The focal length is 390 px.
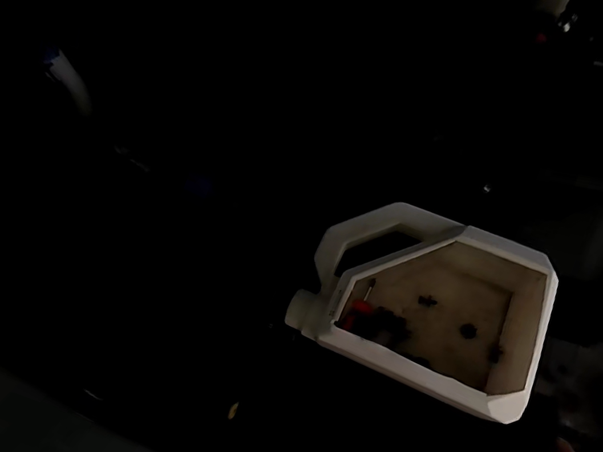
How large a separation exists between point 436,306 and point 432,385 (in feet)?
0.48

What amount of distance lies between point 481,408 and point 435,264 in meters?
0.20

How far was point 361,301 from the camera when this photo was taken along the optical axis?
1.671 ft

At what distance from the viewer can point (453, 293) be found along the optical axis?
0.51m

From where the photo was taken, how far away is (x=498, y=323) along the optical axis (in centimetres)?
48.6

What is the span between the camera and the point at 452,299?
50.6cm

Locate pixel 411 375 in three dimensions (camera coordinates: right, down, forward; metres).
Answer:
(0.115, 0.157, 0.384)

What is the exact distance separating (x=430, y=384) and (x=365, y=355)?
0.07m

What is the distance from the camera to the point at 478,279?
0.51 meters

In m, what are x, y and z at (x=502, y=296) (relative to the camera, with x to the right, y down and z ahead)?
(0.275, 0.098, 0.499)

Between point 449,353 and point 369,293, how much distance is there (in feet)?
0.43

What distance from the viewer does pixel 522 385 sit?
1.207 ft

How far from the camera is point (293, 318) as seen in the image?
0.45 m

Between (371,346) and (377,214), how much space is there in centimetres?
17.7

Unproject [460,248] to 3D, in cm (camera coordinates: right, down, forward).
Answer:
(22.4, 3.4, 52.0)

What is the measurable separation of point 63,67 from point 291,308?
0.71 m

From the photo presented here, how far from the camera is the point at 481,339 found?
18.90 inches

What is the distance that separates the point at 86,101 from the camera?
92.0 cm
